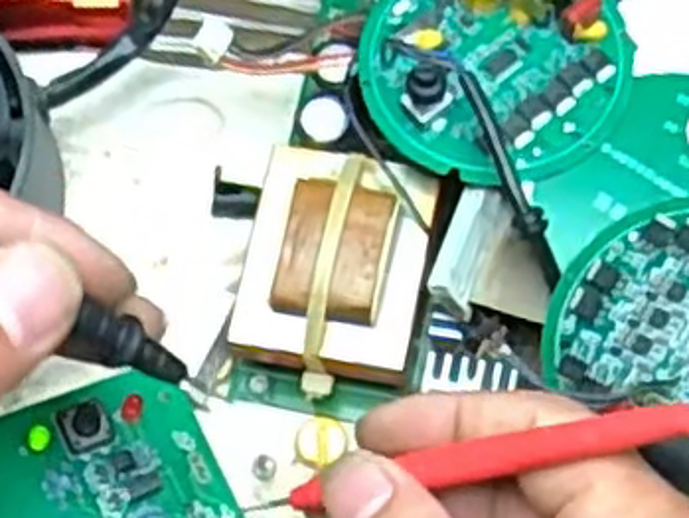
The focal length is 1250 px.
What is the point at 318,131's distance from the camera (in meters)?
0.350

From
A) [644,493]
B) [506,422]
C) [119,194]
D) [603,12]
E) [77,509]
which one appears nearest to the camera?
[644,493]

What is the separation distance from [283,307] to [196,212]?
60 millimetres

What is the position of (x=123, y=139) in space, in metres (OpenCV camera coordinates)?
(-0.067, -0.036, 0.384)

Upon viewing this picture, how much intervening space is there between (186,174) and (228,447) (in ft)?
0.281

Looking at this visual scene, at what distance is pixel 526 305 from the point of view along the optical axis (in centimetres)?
32.2

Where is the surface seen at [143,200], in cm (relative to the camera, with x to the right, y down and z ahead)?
(-6.0, -1.7, 37.6)

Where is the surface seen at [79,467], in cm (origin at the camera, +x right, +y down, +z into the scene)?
(-6.5, 5.1, 30.6)

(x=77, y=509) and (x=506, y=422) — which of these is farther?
(x=77, y=509)

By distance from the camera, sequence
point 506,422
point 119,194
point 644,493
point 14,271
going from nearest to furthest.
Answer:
point 14,271 < point 644,493 < point 506,422 < point 119,194

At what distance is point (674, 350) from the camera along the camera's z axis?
30.9 cm

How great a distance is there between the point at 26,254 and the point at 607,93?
0.168 meters

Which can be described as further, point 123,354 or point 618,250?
point 618,250

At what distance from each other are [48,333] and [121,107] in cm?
17.1

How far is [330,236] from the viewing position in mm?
328

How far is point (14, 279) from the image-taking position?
22.4 centimetres

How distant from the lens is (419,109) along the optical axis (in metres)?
0.323

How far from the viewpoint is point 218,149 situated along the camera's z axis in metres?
0.380

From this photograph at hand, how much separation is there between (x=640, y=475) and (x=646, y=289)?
0.066m

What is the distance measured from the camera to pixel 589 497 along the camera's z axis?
25.0cm

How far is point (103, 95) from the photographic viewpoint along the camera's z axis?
1.266ft

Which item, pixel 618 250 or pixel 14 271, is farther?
pixel 618 250

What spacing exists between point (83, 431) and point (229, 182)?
0.100 m
